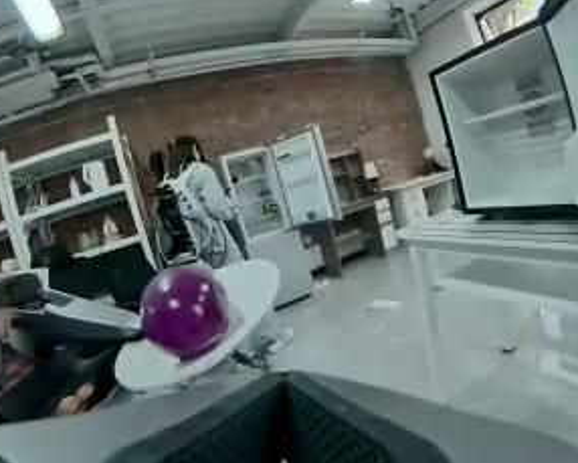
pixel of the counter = (558, 247)
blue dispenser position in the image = not in the image
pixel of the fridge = (514, 134)
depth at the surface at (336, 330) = 7 ft
